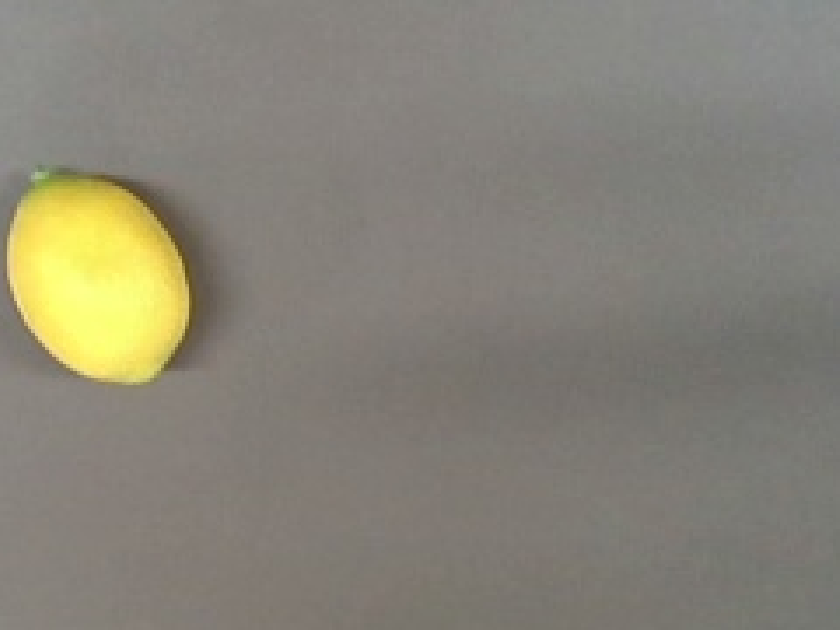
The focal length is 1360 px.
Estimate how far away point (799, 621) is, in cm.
61.0
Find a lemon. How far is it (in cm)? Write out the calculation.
Location: (96, 271)
Edges: (98, 176), (98, 379)
Apparent size = 379 - 176 = 203 px
True size ≈ 8.0 cm
Depth = focal length × true size / apparent size = 1360 × 8.0 / 203 = 53.6 cm
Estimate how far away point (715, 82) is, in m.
0.57
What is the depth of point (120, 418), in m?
0.59
